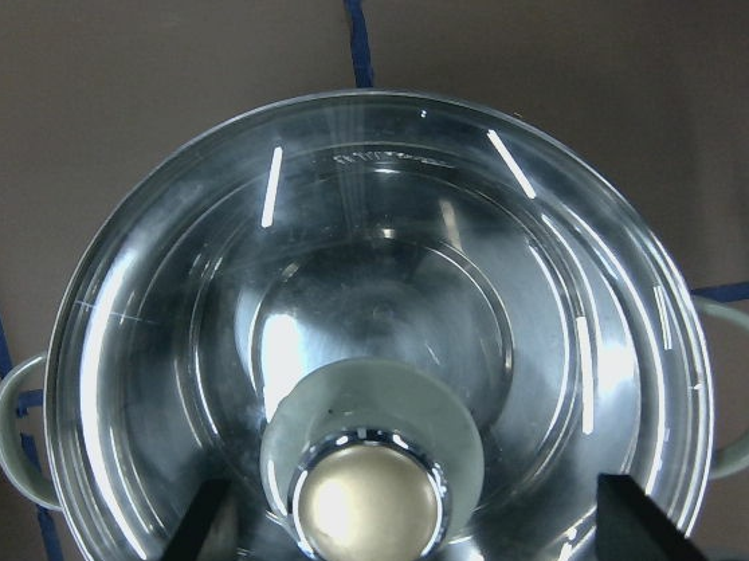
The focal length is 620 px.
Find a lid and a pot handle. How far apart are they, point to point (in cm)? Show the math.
Lid: pixel (423, 234), depth ≈ 30.8 cm
Pot handle: pixel (20, 470), depth ≈ 25.6 cm
Offset across the image ≈ 19.8 cm
Depth offset = 30.8 − 25.6 = 5.2 cm
Distance = √(offset across the image² + depth offset²) = √(19.8² + 5.2²) = 20.5 cm
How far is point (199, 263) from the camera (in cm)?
28.4
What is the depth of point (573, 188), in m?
0.221
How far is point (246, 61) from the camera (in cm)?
34.5
